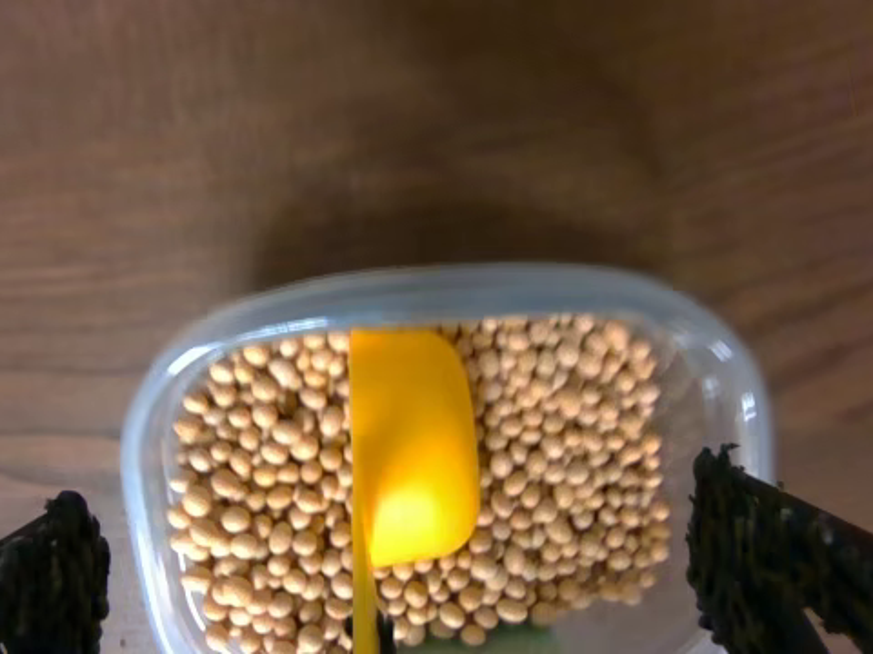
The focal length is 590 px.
Is it more than 4 cm in a straight line from the gripper's fingertips to the container at (715, 407)? Answer yes or no.
Yes.
Which is it in the photo: is the scoop at (411, 415) to the left or to the right of the container at (715, 407)?
Left.
